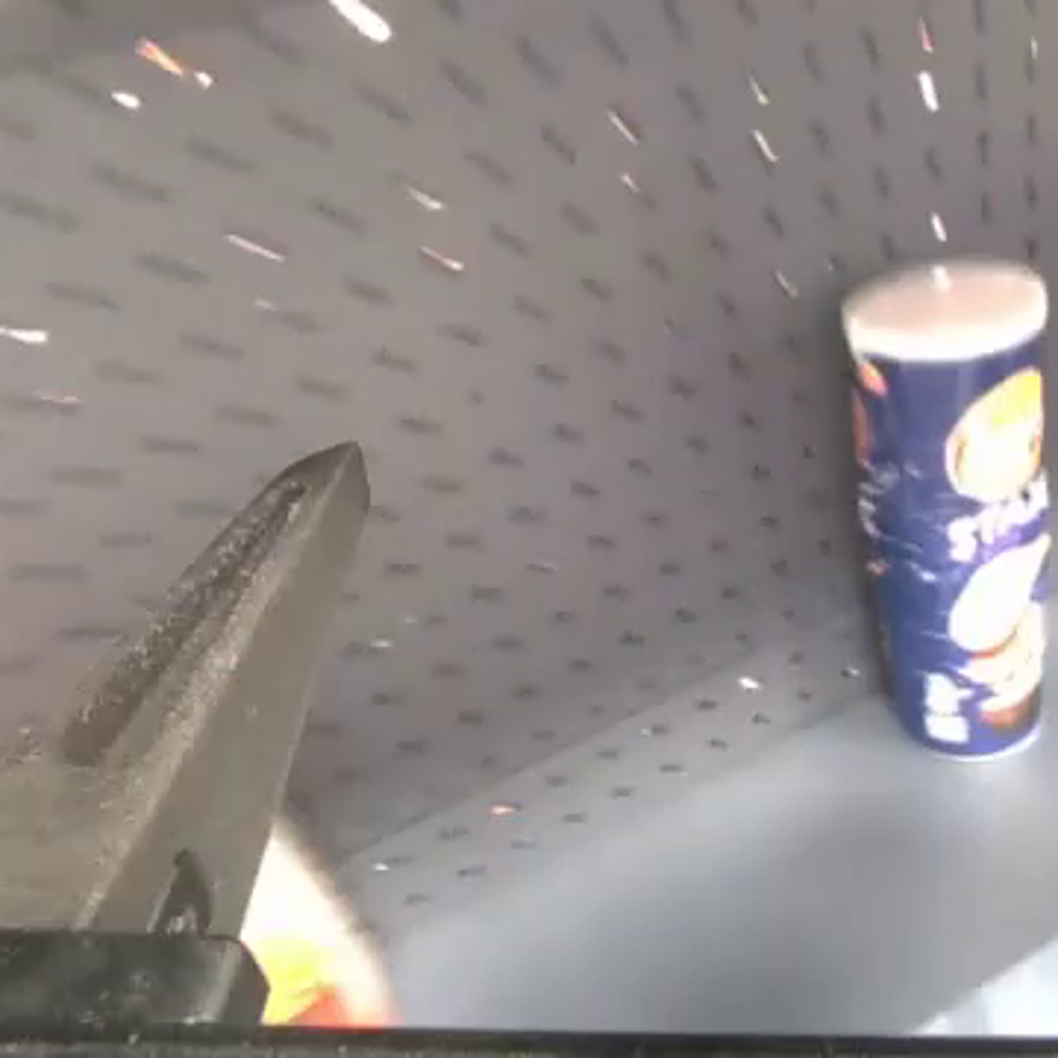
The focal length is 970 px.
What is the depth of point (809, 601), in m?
0.445
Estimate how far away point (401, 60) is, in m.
0.284
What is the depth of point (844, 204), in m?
0.371
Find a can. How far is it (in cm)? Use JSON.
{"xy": [968, 577], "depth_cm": 38.4}
